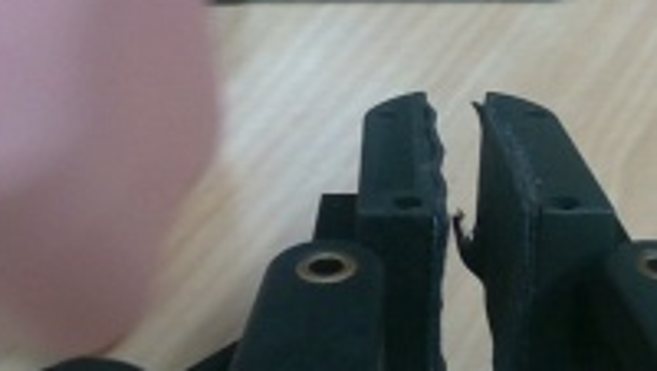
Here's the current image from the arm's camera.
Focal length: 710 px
What's the distance between pixel (399, 201) and pixel (418, 70)? [centimeters] 10 cm
how about pixel (560, 300), is it farther than 6 cm from the camera
Yes or no? Yes
Looking at this photo, what's the depth of pixel (310, 352)? [centimeters] 6 cm
